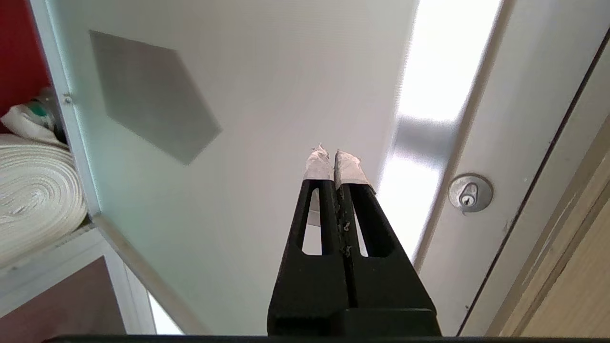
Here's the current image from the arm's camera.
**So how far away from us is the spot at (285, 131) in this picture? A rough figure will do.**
about 28 cm

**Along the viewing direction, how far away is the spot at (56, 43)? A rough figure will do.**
about 47 cm

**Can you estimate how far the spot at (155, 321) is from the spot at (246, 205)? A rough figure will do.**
about 69 cm

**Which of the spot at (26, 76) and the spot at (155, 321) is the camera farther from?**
the spot at (155, 321)

